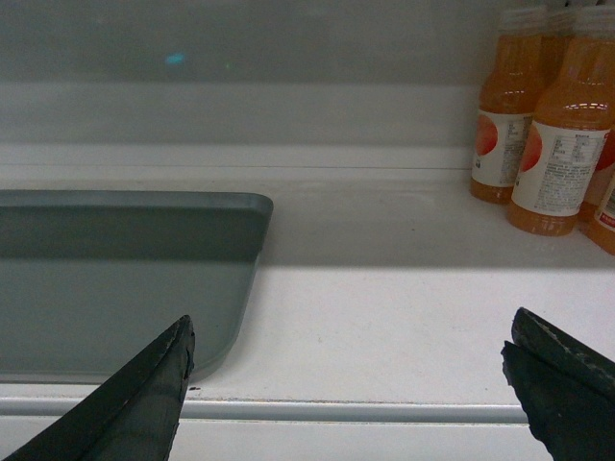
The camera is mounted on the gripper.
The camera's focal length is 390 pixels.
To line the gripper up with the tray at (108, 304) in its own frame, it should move 6.5 inches to the left and 4.6 inches down.
